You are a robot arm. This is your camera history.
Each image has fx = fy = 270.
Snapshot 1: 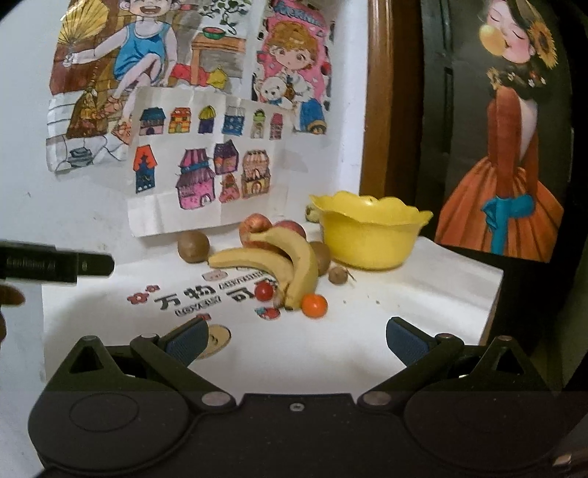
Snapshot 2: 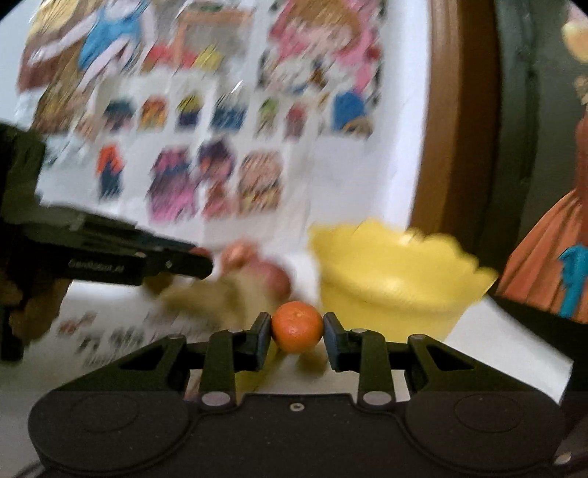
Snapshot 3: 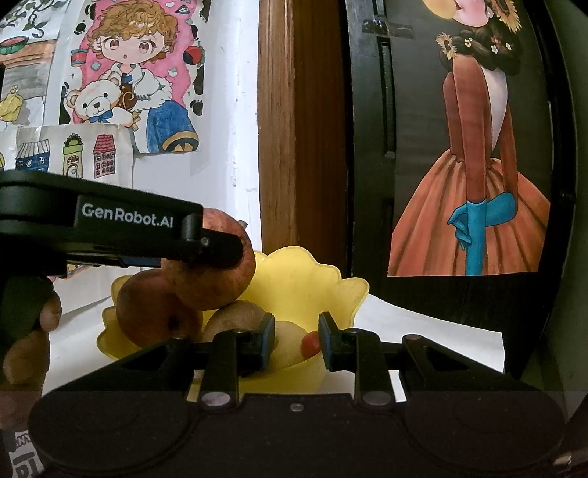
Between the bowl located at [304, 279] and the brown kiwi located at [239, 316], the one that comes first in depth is the brown kiwi.
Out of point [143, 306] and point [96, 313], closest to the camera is point [143, 306].
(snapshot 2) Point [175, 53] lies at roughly 29.1 cm from the camera.
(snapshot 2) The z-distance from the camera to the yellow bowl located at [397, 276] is 37.4 cm.
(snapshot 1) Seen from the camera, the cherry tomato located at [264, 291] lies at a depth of 35.2 cm.
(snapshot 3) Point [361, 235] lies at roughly 67.5 cm from the camera.
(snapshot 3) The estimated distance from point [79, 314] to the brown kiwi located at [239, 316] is 31.7 cm.
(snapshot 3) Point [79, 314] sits 30.2 cm from the camera.
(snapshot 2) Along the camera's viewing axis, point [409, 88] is 49.6 cm out.
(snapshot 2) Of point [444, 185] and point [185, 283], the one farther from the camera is point [444, 185].
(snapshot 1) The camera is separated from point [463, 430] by 3.9 cm.
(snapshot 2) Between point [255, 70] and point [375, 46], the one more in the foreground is point [255, 70].
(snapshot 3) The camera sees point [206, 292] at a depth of 15.8 cm.
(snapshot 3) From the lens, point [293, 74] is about 40.9 cm away.
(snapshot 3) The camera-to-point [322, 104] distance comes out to 50.0 cm.
